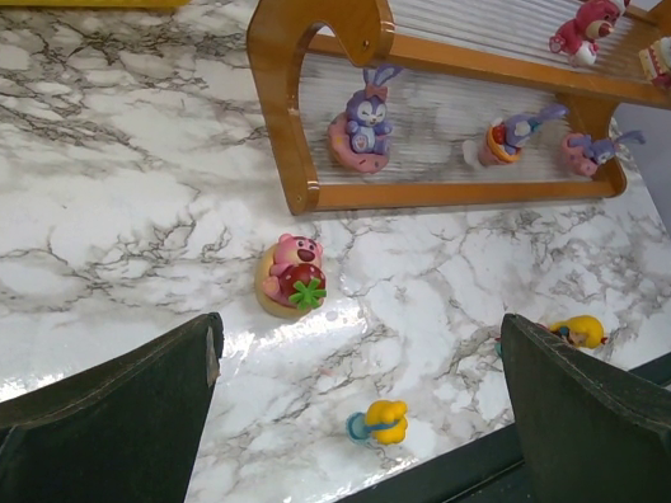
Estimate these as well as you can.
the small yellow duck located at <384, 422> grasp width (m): 0.028
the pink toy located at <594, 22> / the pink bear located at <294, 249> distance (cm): 31.6
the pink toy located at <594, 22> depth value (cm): 41.8
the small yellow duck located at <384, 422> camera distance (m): 0.345
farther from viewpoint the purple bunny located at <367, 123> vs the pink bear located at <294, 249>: purple bunny
